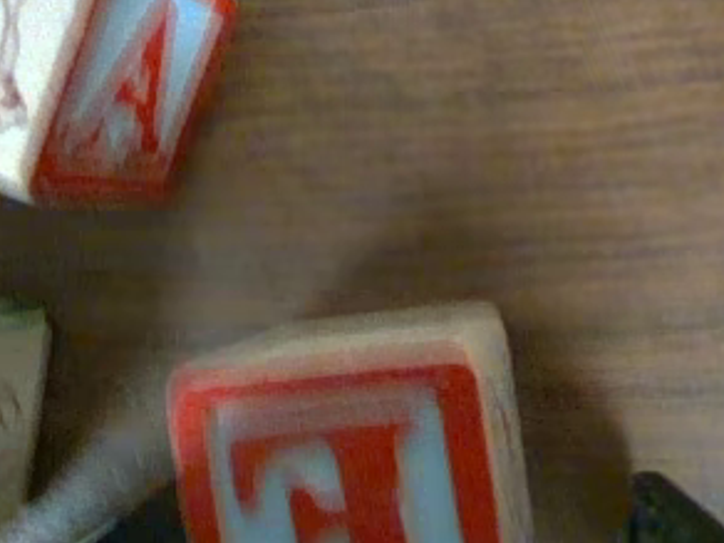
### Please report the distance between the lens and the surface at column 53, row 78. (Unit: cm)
8.1 cm

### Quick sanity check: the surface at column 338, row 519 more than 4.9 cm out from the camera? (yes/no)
yes

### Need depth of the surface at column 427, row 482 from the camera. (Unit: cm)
7.2 cm

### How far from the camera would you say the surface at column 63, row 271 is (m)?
0.117 m

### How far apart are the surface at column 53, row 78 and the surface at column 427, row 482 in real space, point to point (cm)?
5.4 cm

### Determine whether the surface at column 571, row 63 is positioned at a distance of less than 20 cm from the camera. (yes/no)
yes

